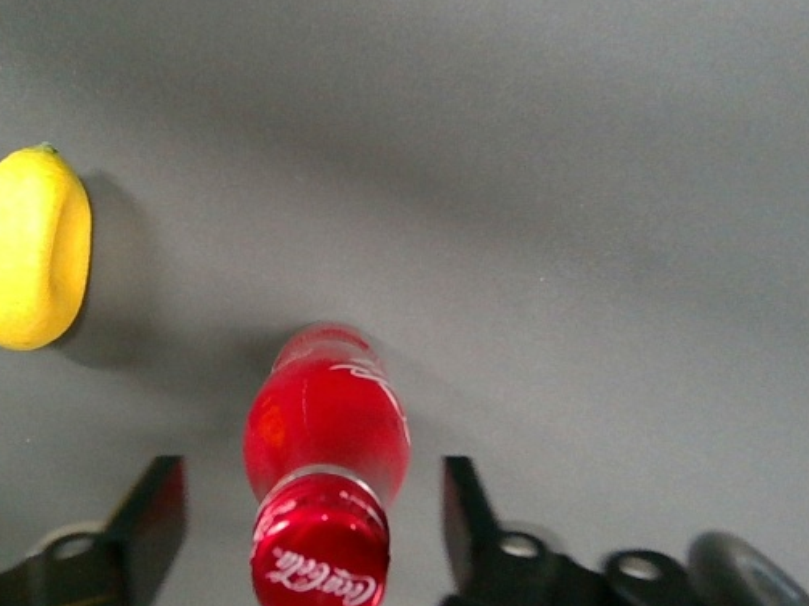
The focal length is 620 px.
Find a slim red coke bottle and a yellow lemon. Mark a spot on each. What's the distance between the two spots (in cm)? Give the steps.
Slim red coke bottle: pixel (322, 487), depth ≈ 11.6 cm
Yellow lemon: pixel (18, 248), depth ≈ 23.5 cm
Difference in the image plane ≈ 12.9 cm
Depth difference = 23.5 - 11.6 = 11.9 cm
Total distance = √(difference in the image plane² + depth difference²) = √(12.9² + 11.9²) = 17.6 cm
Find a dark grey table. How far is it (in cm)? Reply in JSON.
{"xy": [592, 204], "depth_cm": 29.4}
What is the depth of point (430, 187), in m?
0.290
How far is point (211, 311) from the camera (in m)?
0.287
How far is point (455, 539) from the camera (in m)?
0.124
